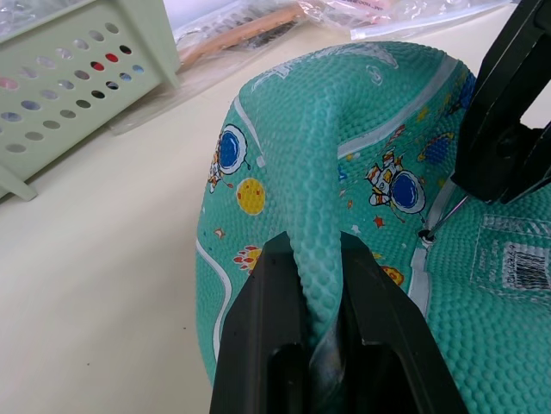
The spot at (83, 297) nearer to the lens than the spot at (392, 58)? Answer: No
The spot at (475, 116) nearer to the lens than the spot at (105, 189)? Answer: Yes
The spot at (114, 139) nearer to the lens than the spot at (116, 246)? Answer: No
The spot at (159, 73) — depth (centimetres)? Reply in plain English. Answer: About 35.4 cm from the camera.
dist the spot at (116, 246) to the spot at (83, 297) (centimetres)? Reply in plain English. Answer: Roughly 4.3 cm.
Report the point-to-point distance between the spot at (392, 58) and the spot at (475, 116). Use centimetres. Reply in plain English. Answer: ~3.6 cm
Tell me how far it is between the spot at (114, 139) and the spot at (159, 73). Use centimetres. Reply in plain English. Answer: Around 8.4 cm, point to point.
